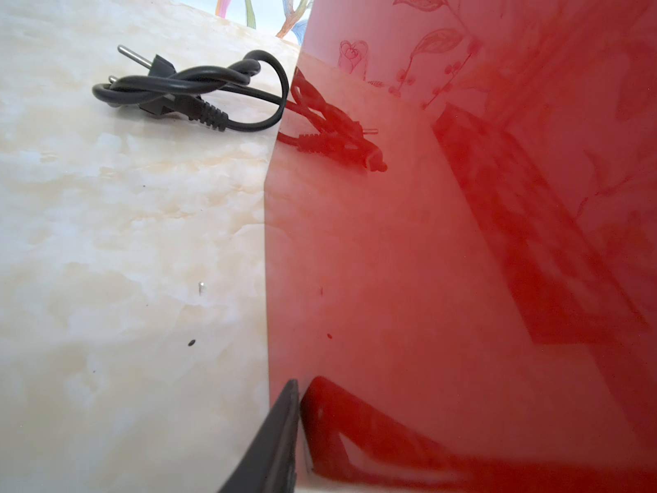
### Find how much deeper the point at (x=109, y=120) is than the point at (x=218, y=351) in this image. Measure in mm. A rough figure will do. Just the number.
53

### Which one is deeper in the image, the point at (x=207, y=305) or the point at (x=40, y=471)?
point at (x=207, y=305)

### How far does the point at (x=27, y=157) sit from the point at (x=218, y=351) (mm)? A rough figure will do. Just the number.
150

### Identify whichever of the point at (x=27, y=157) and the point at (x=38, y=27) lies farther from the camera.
point at (x=38, y=27)

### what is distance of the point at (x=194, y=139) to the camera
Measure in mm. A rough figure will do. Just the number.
216

